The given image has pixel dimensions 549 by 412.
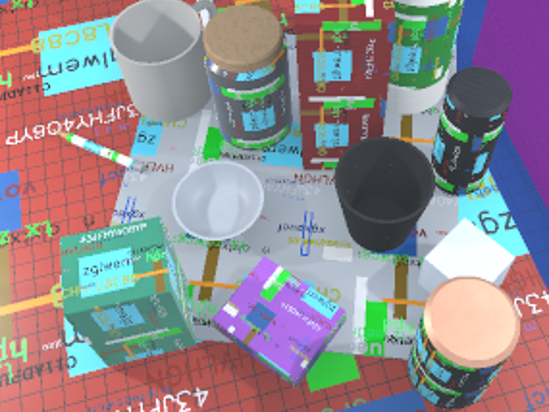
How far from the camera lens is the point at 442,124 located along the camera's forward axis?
1.992 feet

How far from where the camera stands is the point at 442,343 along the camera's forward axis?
19.09 inches

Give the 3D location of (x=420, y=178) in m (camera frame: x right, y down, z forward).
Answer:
(0.128, -0.024, 0.619)

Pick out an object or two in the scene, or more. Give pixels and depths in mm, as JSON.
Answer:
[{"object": "box", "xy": [126, 291], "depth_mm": 519}, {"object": "cube", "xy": [465, 258], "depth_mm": 588}, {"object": "bowl", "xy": [218, 201], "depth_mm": 686}]

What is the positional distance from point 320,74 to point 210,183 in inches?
7.01

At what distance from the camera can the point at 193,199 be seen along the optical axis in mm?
685

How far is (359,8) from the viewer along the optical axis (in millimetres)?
522

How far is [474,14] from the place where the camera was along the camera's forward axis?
1.645 meters

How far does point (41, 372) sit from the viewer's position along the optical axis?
0.624 m

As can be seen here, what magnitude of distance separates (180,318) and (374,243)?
0.601ft

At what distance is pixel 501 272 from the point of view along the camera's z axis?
1.908ft

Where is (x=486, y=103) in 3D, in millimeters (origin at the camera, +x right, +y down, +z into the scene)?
(171, -83, 564)

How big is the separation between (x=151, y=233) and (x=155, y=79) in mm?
200

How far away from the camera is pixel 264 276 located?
622 mm
